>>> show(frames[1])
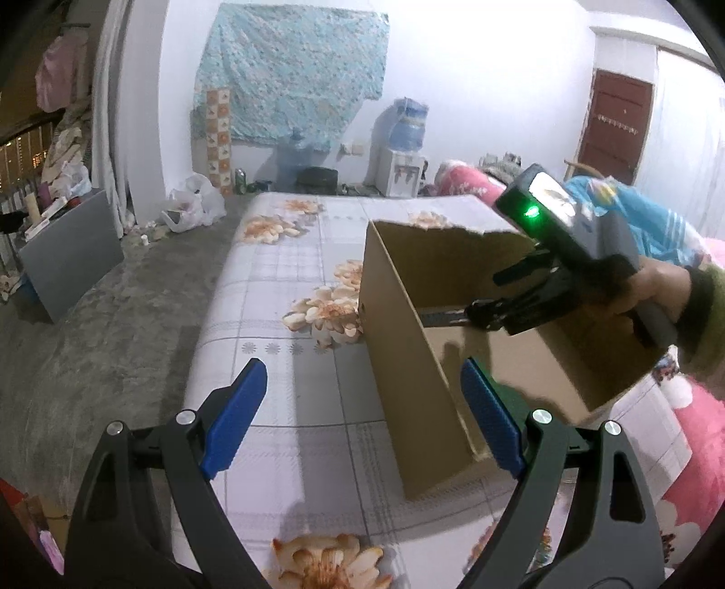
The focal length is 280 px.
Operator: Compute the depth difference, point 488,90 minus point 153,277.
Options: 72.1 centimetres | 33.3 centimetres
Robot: 72.1 centimetres
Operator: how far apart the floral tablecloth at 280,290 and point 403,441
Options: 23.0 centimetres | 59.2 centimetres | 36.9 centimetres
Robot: 23.0 centimetres
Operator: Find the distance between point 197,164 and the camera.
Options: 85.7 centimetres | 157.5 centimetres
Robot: 157.5 centimetres
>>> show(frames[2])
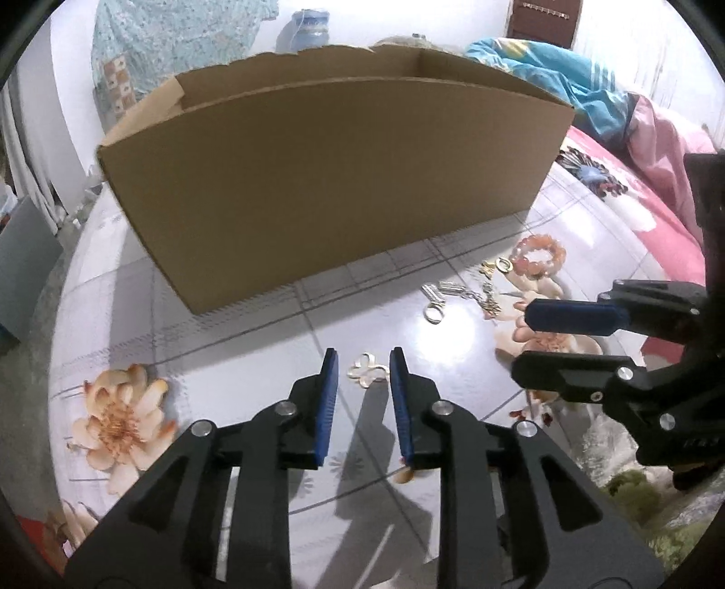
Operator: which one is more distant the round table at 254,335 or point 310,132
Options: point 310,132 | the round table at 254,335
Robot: the round table at 254,335
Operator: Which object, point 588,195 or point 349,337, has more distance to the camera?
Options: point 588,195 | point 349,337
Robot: point 588,195
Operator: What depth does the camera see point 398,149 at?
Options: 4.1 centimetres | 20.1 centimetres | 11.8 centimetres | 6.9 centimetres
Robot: 11.8 centimetres
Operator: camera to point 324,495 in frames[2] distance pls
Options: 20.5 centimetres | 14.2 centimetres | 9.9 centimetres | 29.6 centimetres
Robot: 9.9 centimetres
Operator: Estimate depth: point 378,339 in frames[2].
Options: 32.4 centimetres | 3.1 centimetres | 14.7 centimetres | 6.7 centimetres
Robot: 14.7 centimetres
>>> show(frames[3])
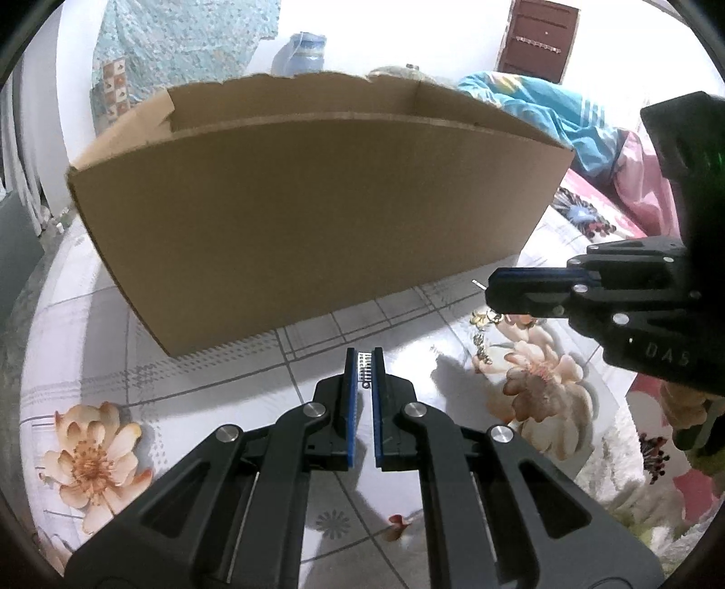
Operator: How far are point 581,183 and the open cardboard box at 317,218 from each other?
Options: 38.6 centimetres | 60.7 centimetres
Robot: 60.7 centimetres
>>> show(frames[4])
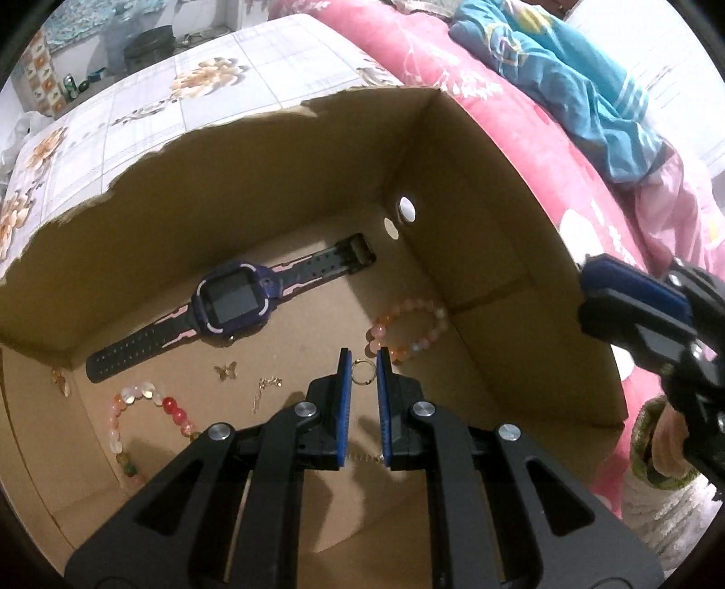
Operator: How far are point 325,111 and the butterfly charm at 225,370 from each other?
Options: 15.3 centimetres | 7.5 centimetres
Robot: 15.3 centimetres
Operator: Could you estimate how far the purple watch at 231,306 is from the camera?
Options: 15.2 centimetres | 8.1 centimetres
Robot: 15.2 centimetres
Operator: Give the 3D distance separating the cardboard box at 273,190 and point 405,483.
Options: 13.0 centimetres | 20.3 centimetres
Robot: 20.3 centimetres
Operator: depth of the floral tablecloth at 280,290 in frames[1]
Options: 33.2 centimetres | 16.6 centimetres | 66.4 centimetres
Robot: 33.2 centimetres
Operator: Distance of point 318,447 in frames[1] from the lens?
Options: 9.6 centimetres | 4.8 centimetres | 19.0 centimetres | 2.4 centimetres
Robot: 19.0 centimetres
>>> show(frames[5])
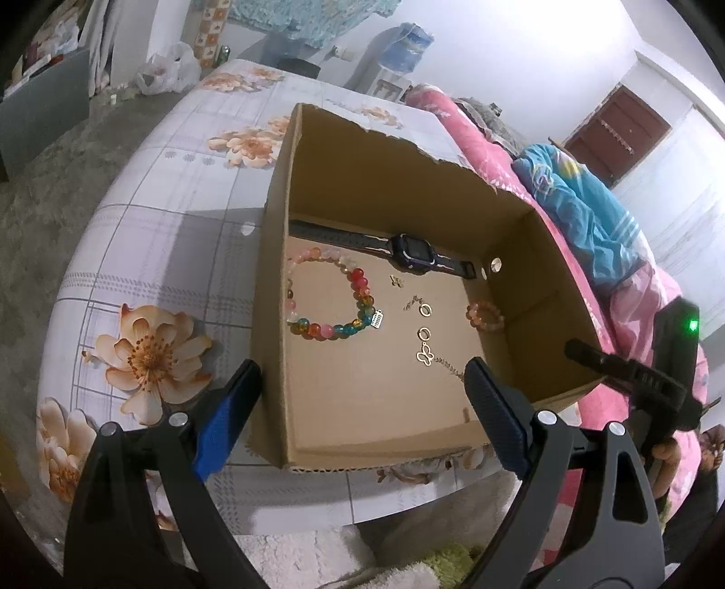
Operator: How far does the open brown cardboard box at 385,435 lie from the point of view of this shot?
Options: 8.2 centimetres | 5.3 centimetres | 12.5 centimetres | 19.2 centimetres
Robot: 19.2 centimetres
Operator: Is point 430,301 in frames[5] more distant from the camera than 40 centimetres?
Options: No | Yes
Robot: No
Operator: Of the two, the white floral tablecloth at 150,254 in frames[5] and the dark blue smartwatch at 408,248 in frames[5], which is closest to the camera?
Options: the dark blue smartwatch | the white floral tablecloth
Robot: the white floral tablecloth
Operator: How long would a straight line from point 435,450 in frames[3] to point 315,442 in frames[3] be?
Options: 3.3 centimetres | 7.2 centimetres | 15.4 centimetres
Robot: 3.3 centimetres
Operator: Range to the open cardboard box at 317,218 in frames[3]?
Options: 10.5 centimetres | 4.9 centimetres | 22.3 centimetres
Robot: 10.5 centimetres
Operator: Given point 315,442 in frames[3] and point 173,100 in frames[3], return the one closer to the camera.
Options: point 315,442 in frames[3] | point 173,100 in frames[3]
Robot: point 315,442 in frames[3]
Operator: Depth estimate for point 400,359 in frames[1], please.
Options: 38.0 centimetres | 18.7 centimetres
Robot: 18.7 centimetres
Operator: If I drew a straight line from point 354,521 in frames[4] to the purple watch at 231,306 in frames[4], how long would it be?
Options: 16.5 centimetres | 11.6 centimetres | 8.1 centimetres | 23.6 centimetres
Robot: 16.5 centimetres
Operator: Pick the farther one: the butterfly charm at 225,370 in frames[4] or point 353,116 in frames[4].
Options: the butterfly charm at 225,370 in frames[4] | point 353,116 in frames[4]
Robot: the butterfly charm at 225,370 in frames[4]
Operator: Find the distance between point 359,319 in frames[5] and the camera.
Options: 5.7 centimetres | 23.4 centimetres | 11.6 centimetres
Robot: 23.4 centimetres
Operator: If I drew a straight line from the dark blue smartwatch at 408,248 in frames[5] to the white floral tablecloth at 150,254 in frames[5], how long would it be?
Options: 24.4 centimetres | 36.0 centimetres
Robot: 24.4 centimetres
